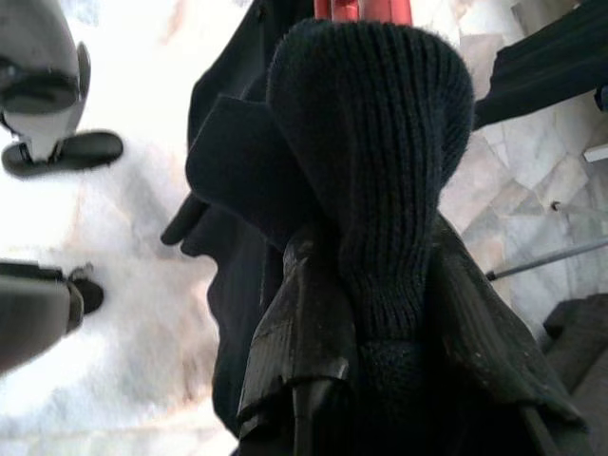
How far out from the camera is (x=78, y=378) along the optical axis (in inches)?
24.86

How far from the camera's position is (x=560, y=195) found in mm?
1114

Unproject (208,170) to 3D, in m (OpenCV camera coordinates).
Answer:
(-0.026, -0.015, 0.108)

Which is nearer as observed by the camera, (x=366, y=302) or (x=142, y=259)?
(x=366, y=302)

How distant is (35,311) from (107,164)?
0.447 m

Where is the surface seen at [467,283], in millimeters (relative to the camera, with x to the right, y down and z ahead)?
(26, 9, 61)

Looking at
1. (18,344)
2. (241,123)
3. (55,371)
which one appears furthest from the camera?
(55,371)

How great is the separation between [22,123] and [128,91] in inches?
16.08

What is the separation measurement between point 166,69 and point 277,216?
0.788 metres

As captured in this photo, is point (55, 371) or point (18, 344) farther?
point (55, 371)

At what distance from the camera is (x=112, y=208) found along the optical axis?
68.4 centimetres

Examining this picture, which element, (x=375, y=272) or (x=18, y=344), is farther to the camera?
(x=18, y=344)

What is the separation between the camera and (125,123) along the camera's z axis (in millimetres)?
728

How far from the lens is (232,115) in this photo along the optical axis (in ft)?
0.329

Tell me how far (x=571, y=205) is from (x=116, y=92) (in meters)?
1.221

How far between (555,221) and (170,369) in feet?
3.527

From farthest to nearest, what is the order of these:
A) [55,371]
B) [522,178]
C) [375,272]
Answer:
[522,178] > [55,371] > [375,272]

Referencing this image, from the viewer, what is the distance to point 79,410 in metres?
0.628

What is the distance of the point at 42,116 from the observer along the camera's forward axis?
357mm

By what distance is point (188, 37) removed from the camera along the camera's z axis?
798mm

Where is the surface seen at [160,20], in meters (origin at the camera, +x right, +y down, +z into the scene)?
(-0.291, -0.420, 0.783)

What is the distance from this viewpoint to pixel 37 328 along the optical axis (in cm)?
29.3

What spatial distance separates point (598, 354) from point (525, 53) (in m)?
0.691
